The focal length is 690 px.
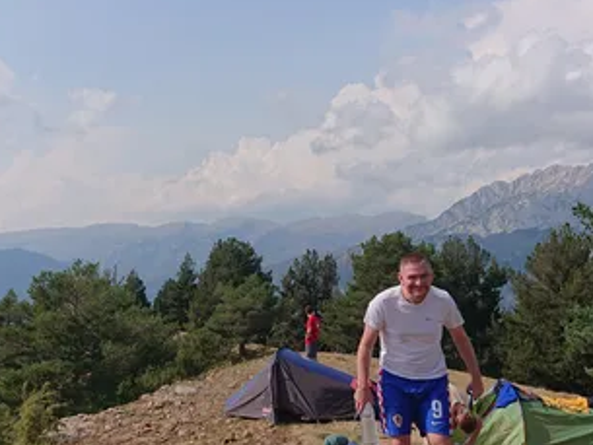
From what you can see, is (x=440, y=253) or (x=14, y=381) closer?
(x=14, y=381)

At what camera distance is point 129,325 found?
3440 cm

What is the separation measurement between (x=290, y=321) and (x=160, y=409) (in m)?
30.4

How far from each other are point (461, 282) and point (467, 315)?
2276 mm

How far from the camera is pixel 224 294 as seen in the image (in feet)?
127

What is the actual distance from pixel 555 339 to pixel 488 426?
30.6 metres

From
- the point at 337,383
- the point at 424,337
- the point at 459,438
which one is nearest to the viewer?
the point at 424,337

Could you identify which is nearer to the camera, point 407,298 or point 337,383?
point 407,298

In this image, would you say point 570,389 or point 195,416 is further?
point 570,389

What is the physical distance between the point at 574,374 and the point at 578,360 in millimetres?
1388

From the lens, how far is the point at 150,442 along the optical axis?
51.1 feet

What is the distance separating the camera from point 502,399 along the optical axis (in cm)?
1201

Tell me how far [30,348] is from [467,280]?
29529 millimetres

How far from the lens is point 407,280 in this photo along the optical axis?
6.06m

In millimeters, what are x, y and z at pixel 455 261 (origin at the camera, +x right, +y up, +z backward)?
(10832, -2733, -48603)

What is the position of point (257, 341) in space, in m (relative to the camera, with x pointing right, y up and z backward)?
(-2.43, -7.27, -41.64)

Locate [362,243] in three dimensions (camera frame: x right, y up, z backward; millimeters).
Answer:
(4283, -1464, -46269)

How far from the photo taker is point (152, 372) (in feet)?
107

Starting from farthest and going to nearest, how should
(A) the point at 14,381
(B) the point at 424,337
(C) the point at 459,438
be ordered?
(A) the point at 14,381 → (C) the point at 459,438 → (B) the point at 424,337

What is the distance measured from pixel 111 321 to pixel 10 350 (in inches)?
213

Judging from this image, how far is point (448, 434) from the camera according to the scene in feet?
20.1

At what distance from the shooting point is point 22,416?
9850 millimetres

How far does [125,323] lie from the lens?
3435cm
